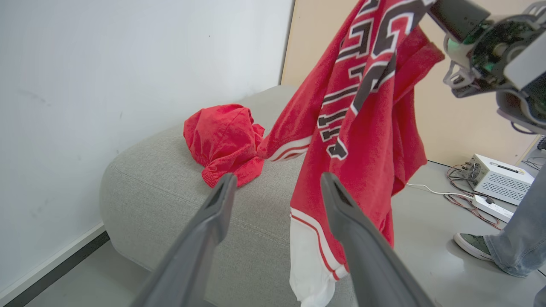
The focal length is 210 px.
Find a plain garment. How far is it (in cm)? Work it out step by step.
Pixel: (224, 140)
Edge pixels: (211, 107), (247, 183)
Size in pixels = √((247 − 211)² + (183 − 107)²) = 84 px
Actual size ≈ 15.2 cm
Distance = focal length × actual size / size in pixels = 210 × 15.2 / 84 = 38.0 cm
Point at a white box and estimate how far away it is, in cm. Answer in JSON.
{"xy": [499, 179], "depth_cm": 108.2}
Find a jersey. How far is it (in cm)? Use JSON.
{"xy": [362, 128], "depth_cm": 17.4}
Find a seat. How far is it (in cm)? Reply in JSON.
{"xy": [170, 192], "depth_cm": 36.8}
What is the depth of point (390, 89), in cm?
16.3
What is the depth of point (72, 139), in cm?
43.6
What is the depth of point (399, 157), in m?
0.21
